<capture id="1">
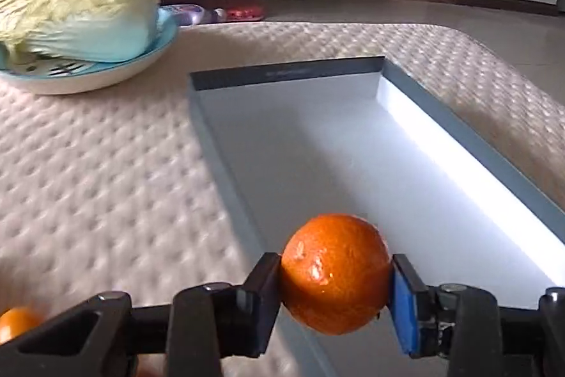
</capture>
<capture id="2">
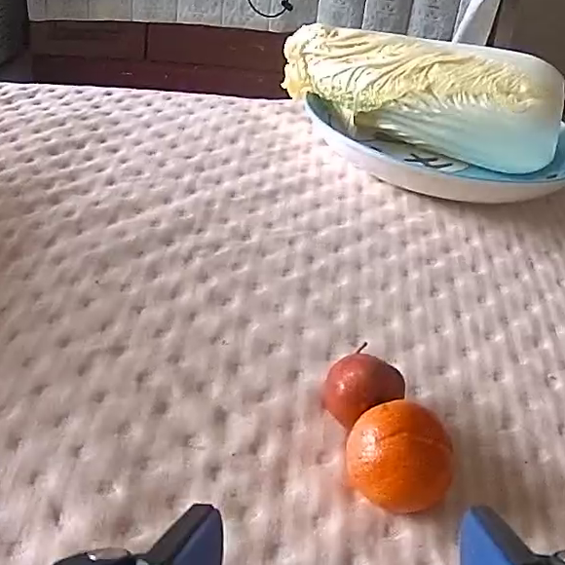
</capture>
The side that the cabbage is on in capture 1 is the left.
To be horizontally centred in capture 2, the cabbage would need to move left.
